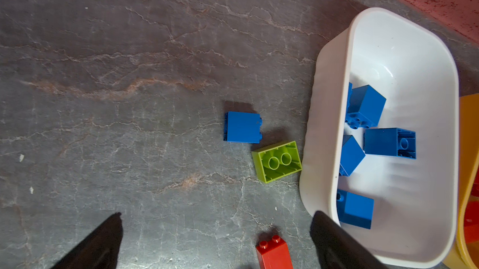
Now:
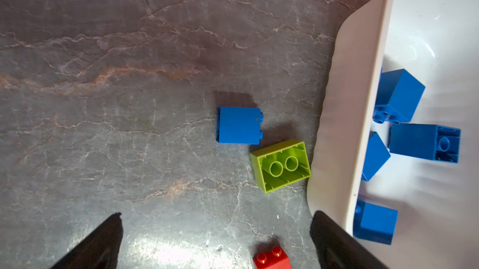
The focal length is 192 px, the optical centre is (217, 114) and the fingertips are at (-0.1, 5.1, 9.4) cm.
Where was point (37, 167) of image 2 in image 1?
[74, 160]
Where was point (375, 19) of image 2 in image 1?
[342, 47]
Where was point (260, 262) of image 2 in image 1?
[261, 248]
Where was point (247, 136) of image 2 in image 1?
[249, 134]
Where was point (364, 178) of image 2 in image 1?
[344, 172]
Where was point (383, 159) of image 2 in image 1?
[360, 158]
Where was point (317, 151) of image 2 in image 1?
[306, 150]
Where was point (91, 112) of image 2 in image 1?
[122, 114]
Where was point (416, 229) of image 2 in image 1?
[391, 218]
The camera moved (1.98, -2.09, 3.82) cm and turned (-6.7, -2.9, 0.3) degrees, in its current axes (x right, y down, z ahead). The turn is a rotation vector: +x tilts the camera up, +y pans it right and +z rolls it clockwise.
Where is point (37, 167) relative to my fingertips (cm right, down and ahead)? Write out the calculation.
Same point in image 1: (74, 160)
Lens distortion: small
With the camera's turn undone = (74, 160) rotated by (6.7, 2.9, -0.3) degrees = (91, 136)
Parallax in x = 91 - 37 = 54 px
Pixels from centre = 91 - 217 = -126 px
Depth = (focal length * move right - pixels from centre * move ahead) / parallax = (192 * 1.98 - (-126) * 3.82) / 54 = (380.16 - (-481.32)) / 54 = 861.48 / 54 = 16.0 cm
Right of the camera ≈ -15.0 cm
Down from the camera ≈ 4.2 cm
From the fingertips = (right, down, depth) - fingertips = (-15.0, 4.2, 16.0) - (-0.1, 5.1, 9.4) = (-14.9, -0.9, 6.6) cm
Is that point where the fingertips would close? no
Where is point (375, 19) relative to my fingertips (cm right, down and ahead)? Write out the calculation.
Same point in image 1: (342, 47)
Lens distortion: small
With the camera's turn undone = (342, 47) rotated by (6.7, 2.9, -0.3) degrees = (363, 17)
Parallax in x = 363 - 375 = -12 px
Pixels from centre = 363 - 217 = 146 px
Depth = (focal length * move right - pixels from centre * move ahead) / parallax = (192 * 1.98 - 146 * 3.82) / (-12) = (380.16 - 557.72) / (-12) = -177.56 / (-12) = 14.8 cm
Right of the camera ≈ 12.2 cm
Down from the camera ≈ -6.9 cm
From the fingertips = (right, down, depth) - fingertips = (12.2, -6.9, 14.8) - (-0.1, 5.1, 9.4) = (12.3, -12.0, 5.4) cm
Is that point where the fingertips would close? no
